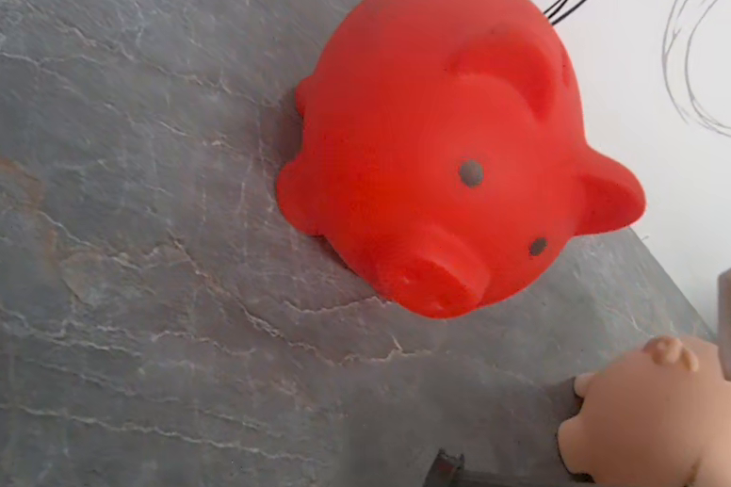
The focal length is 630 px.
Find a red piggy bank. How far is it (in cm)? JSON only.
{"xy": [448, 178], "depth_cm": 18.7}
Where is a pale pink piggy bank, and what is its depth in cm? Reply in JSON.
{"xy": [668, 430], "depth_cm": 31.4}
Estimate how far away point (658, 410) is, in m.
0.320
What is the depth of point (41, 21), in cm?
18.0
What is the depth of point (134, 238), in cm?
18.2
